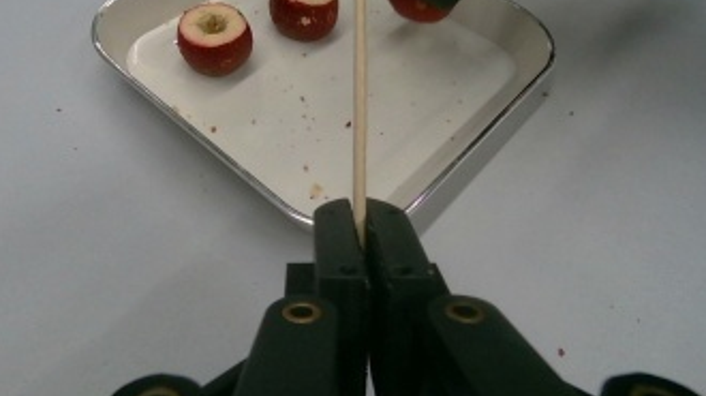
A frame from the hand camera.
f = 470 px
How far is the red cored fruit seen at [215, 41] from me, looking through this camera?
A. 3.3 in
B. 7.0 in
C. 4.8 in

B.

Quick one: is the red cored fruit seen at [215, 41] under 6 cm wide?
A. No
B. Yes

B.

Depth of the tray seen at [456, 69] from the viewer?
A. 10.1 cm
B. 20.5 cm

B.

